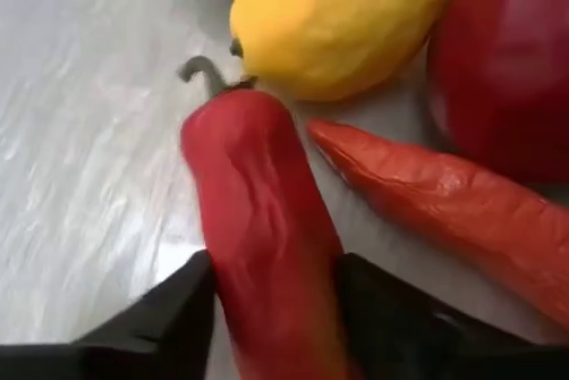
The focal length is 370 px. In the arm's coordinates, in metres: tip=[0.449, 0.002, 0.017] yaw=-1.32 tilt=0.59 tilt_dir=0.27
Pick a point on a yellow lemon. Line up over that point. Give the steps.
Yellow lemon: at (324, 47)
Going straight down, the gripper lands at: (277, 271)
Gap right in the picture ≈ 0.012 m
Gap up in the picture ≈ 0.059 m
Picture right, in the arm's axes = (cos(yaw), sin(yaw)) = (cos(-1.32), sin(-1.32)) = (0.248, -0.969)
Picture up, in the arm's axes = (-sin(yaw), cos(yaw)) = (0.969, 0.248)
Move = gap right × picture right + gap up × picture up = 0.012 × (0.248, -0.969) + 0.059 × (0.969, 0.248) = (0.060, 0.003) m
New position = tip + move = (0.449, 0.002) + (0.060, 0.003) = (0.509, 0.005) m
Distance to move = √(0.060² + 0.003²) = 0.060 m
Lined up before moving (within 0.02 m)? 0.060 ≥ 0.02, so no
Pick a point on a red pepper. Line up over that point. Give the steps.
Red pepper: at (271, 238)
Going straight down, the gripper lands at: (277, 271)
Gap right in the picture ≈ -0.003 m
Gap up in the picture ≈ 0.007 m
Picture right, in the arm's axes = (cos(yaw), sin(yaw)) = (cos(-1.32), sin(-1.32)) = (0.248, -0.969)
Picture up, in the arm's axes = (-sin(yaw), cos(yaw)) = (0.969, 0.248)
Move = gap right × picture right + gap up × picture up = -0.003 × (0.248, -0.969) + 0.007 × (0.969, 0.248) = (0.006, 0.005) m
New position = tip + move = (0.449, 0.002) + (0.006, 0.005) = (0.455, 0.007) m
Distance to move = √(0.006² + 0.005²) = 0.008 m
Lined up before moving (within 0.02 m)? 0.008 < 0.02, so yes
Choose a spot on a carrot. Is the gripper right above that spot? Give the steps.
Carrot: at (528, 242)
Going straight down, the gripper lands at: (277, 271)
Gap right in the picture ≈ 0.069 m
Gap up in the picture ≈ 0.007 m
Picture right, in the arm's axes = (cos(yaw), sin(yaw)) = (cos(-1.32), sin(-1.32)) = (0.248, -0.969)
Picture up, in the arm's axes = (-sin(yaw), cos(yaw)) = (0.969, 0.248)
Move = gap right × picture right + gap up × picture up = 0.069 × (0.248, -0.969) + 0.007 × (0.969, 0.248) = (0.024, -0.065) m
New position = tip + move = (0.449, 0.002) + (0.024, -0.065) = (0.473, -0.063) m
Distance to move = √(0.024² + (-0.065)²) = 0.069 m
Lined up (within 0.02 m)? 0.069 ≥ 0.02, so no
